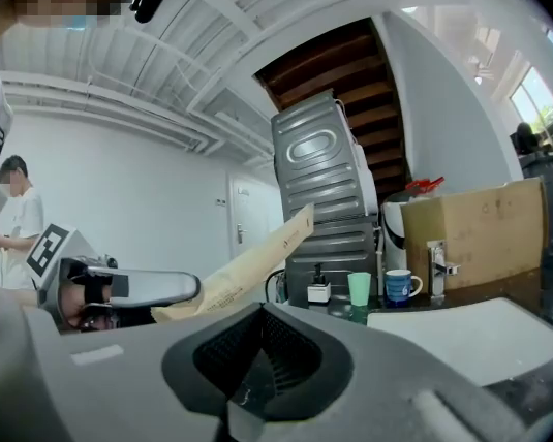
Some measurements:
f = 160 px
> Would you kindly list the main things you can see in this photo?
I can see a gripper, a mug, a pale green cup, a dark pump bottle with a white label, a cardboard box, a white board-like sheet, a large grey metal panel, a door and a person.
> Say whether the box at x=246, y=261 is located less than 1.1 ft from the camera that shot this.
Yes
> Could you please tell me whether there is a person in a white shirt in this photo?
Yes, a person in a white shirt is standing at the left side.
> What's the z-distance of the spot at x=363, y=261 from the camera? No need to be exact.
Close to 2 ft.
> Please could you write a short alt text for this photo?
Gripper view of a cluttered tabletop indoors
